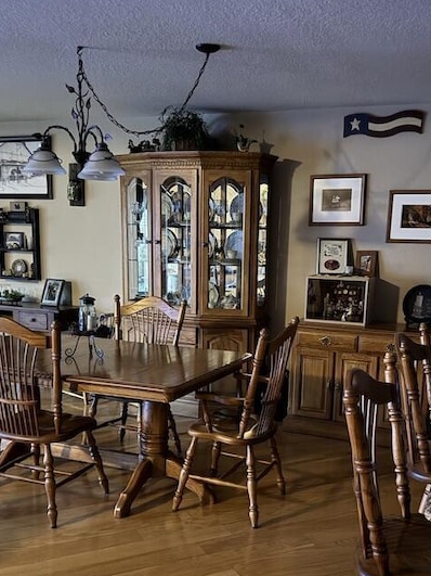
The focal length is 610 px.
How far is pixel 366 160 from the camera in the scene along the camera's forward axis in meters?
4.54

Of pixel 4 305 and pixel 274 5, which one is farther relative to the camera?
pixel 4 305

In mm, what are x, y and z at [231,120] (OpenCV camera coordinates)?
(126, -1285, 4931)

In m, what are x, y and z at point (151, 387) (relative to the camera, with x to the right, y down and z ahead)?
(-0.30, 0.46, 2.82)

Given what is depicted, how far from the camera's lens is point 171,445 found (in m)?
3.94

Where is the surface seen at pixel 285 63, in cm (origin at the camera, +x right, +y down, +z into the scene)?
(38, -120, 343)

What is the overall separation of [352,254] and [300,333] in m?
0.77

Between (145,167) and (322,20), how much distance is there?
87.5 inches

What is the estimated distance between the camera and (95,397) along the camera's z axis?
386 centimetres

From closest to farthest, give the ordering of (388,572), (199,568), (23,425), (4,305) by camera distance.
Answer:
(388,572), (199,568), (23,425), (4,305)

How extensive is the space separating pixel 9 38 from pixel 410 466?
2.74 m

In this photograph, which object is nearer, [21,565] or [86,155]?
[21,565]

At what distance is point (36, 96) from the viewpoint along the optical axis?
453cm

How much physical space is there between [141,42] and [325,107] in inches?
73.7

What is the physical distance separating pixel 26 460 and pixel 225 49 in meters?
2.62

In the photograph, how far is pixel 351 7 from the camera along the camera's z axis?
2569 mm

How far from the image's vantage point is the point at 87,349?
3582mm

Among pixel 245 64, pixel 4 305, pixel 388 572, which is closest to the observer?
pixel 388 572

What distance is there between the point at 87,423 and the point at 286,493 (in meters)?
1.15

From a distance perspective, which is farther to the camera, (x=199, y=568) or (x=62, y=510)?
(x=62, y=510)

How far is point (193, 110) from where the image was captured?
16.0ft

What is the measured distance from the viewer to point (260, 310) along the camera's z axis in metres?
4.75

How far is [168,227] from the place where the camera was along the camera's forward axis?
4789mm
